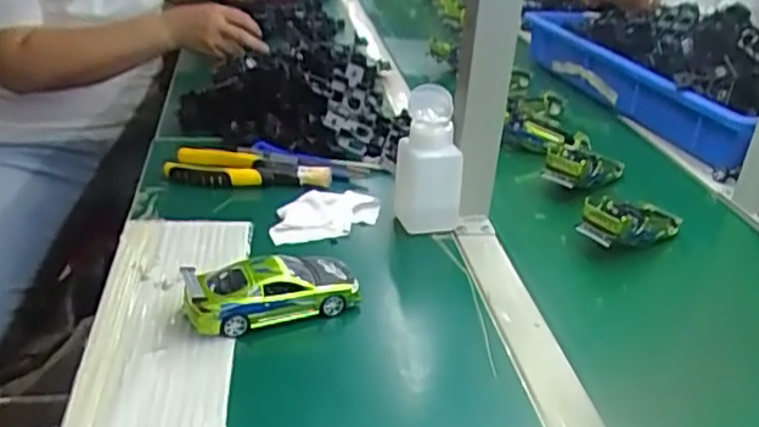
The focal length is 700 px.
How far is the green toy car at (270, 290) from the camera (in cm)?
54.5
